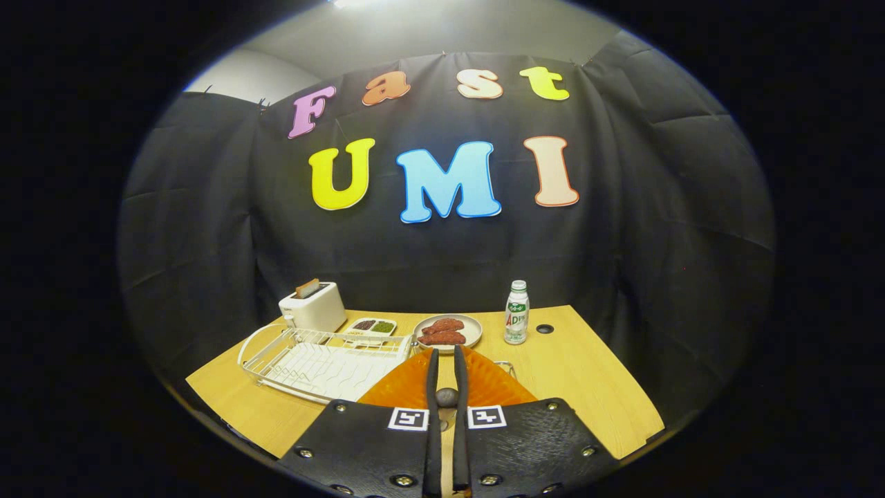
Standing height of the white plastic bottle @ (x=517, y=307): 196 millimeters
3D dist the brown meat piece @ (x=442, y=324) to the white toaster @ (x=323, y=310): 388 millimeters
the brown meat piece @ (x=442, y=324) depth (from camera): 681 millimeters
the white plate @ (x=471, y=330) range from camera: 653 millimeters
